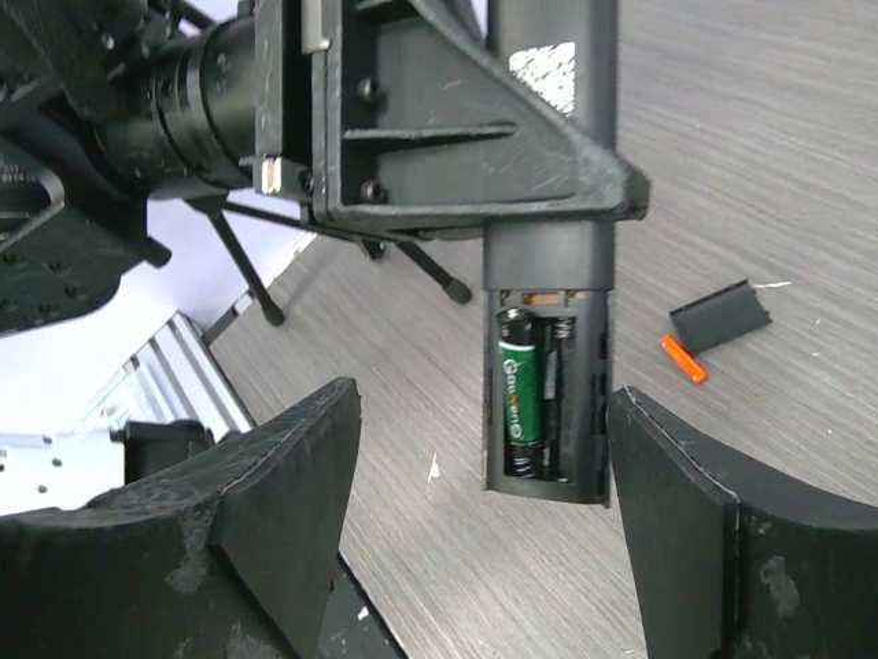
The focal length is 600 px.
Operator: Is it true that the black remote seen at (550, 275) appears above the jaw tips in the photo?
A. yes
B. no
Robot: A
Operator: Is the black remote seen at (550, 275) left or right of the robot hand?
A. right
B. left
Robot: A
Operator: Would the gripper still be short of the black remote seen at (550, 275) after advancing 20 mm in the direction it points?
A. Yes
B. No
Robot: A
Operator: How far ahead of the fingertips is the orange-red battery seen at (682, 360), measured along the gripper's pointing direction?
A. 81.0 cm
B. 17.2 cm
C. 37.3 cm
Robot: B
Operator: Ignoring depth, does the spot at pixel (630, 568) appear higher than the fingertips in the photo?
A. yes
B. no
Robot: B
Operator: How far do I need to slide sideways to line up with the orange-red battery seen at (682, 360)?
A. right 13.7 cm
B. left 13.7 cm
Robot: A
